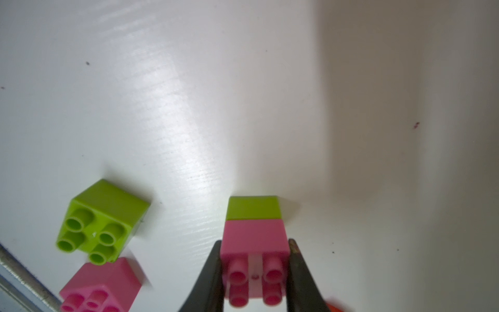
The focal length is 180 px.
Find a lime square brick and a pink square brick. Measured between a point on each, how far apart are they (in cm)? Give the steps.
Lime square brick: pixel (252, 208), depth ≈ 10.2 cm
Pink square brick: pixel (253, 234), depth ≈ 8.3 cm
Difference in the image plane ≈ 0.6 cm
Depth difference = 10.2 - 8.3 = 1.9 cm
Distance = √(difference in the image plane² + depth difference²) = √(0.6² + 1.9²) = 2.0 cm
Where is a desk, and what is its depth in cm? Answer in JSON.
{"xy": [189, 108], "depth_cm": 9.3}
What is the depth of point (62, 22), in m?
0.077
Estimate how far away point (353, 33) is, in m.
0.086
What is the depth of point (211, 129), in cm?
9.8
